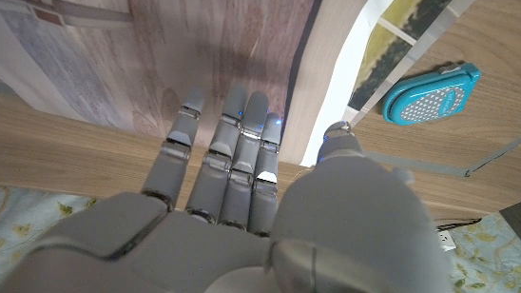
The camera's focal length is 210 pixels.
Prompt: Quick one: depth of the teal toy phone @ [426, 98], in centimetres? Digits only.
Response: 23.7

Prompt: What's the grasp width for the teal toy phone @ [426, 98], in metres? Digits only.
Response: 0.053

